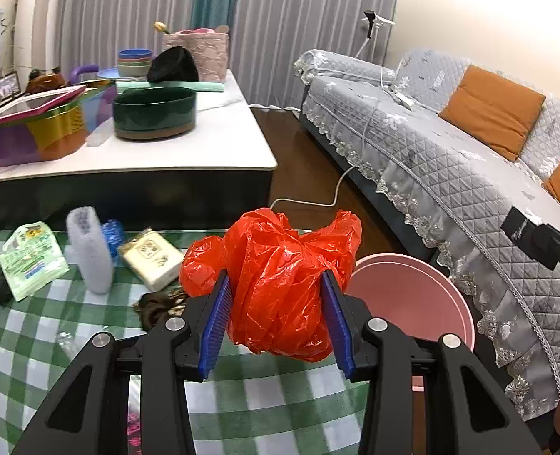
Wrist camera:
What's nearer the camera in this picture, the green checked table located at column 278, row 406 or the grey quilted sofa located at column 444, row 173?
the green checked table
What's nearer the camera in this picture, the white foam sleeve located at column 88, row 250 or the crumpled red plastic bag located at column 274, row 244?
the crumpled red plastic bag
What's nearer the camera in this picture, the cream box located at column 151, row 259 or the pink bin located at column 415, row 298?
the cream box
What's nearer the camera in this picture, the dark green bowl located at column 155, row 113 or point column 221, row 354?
point column 221, row 354
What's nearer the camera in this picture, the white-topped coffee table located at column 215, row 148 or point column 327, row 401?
point column 327, row 401
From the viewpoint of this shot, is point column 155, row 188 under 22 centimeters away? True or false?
false
